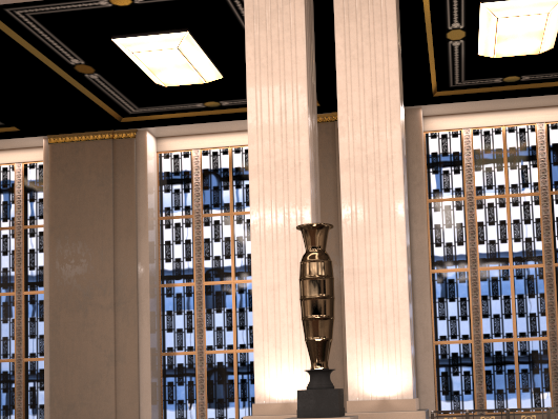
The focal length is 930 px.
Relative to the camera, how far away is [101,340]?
57.6 ft

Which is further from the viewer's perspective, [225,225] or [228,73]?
[225,225]

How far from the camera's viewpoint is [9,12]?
1316cm

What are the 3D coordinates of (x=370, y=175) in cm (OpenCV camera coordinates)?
(101, -37, 1026)

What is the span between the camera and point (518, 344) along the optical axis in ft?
54.7

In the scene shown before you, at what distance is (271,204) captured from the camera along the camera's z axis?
34.2 feet

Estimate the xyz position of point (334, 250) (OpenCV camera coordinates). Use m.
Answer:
(1.03, 0.75, 17.03)

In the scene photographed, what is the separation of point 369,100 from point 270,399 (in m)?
3.48

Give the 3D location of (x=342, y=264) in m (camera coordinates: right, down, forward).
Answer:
(1.16, 1.01, 16.91)

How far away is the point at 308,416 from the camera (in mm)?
8438

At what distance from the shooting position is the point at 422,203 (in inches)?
666

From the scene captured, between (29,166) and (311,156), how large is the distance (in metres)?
10.2

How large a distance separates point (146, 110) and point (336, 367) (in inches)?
233

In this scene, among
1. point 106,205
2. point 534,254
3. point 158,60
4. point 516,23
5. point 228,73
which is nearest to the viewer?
point 516,23

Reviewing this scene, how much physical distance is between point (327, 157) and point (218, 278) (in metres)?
3.17

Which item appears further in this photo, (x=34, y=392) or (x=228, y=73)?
(x=34, y=392)

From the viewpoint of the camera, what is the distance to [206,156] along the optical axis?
729 inches

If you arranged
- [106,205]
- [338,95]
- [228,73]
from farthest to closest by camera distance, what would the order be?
[106,205] > [228,73] > [338,95]

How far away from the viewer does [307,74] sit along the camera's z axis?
10.7 meters

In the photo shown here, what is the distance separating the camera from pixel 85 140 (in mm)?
18372

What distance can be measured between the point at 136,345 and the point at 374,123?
875cm

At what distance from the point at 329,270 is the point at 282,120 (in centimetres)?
241

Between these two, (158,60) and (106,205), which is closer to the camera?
(158,60)
